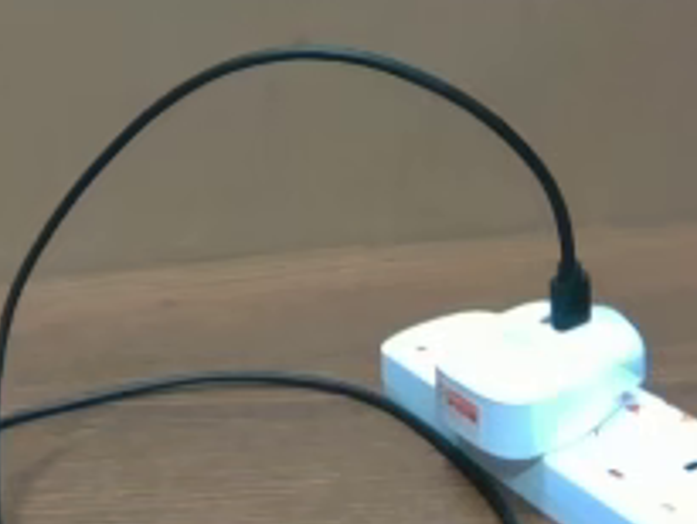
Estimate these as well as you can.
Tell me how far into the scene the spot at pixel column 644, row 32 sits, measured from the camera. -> Close to 60.0 centimeters.
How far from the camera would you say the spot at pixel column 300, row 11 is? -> Close to 58.3 centimeters.
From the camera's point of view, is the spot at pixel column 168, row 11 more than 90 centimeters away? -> no
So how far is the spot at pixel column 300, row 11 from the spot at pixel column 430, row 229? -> 14.0 centimeters
